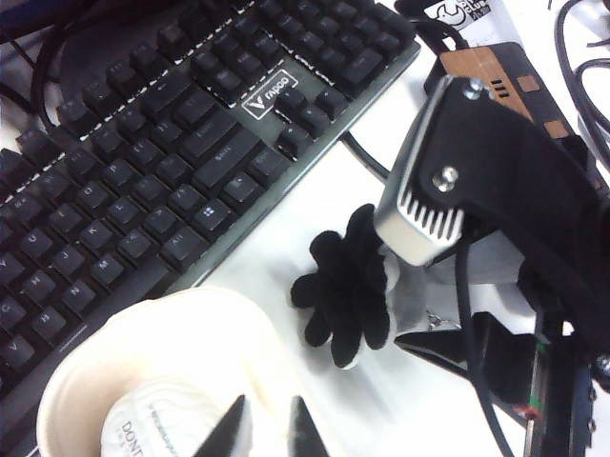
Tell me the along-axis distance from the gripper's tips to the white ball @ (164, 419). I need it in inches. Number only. 2.6
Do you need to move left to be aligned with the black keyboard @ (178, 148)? Yes
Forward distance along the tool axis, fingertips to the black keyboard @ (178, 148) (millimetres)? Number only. 191
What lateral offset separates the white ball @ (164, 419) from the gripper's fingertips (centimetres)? left: 6.0
